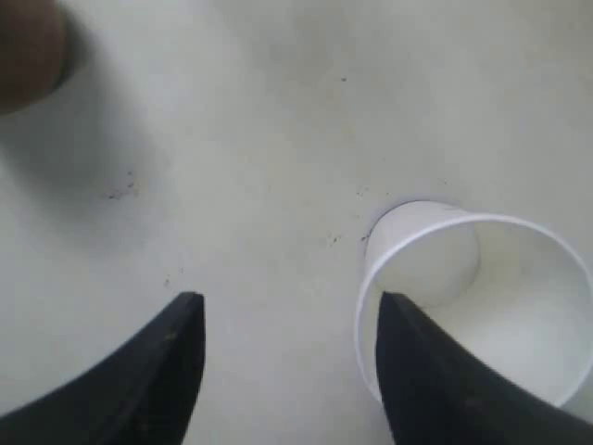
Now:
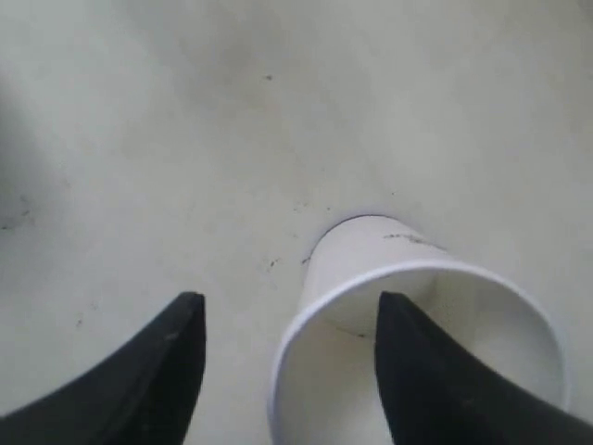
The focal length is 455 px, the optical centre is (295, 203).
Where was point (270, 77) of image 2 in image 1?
[344, 79]
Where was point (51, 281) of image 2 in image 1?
[145, 245]
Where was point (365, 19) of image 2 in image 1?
[429, 32]
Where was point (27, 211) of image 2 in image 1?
[131, 185]
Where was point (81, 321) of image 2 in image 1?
[167, 281]
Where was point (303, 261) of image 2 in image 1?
[362, 239]
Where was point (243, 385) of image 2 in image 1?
[302, 346]
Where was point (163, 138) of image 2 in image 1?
[250, 127]
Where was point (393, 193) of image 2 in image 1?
[445, 182]
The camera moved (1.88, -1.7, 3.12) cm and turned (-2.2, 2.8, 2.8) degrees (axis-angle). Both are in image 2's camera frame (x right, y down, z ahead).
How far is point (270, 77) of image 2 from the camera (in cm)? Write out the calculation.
Match in image 1: (344, 79)
Lens distortion: small
Without the rotation = (344, 79) rotated by (2.2, -2.8, -2.8) degrees = (315, 59)
Parallax in x = 315 − 270 = 45 px
Pixels from centre = 315 − 295 = 20 px
Depth = (focal length × move right − pixels from centre × move ahead) ÷ parallax = (455 × 1.88 − 20 × 3.12) ÷ 45 = (855.4 − 62.4) ÷ 45 = 793 ÷ 45 = 17.6 cm
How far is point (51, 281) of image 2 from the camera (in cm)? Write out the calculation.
Match in image 1: (145, 245)
Lens distortion: small
Without the rotation = (145, 245) rotated by (2.2, -2.8, -2.8) degrees = (122, 236)
Parallax in x = 122 − 51 = 71 px
Pixels from centre = 122 − 295 = -173 px
Depth = (focal length × move right − pixels from centre × move ahead) ÷ parallax = (455 × 1.88 − (-173) × 3.12) ÷ 71 = (855.4 − (-539.76)) ÷ 71 = 1395.16 ÷ 71 = 19.7 cm
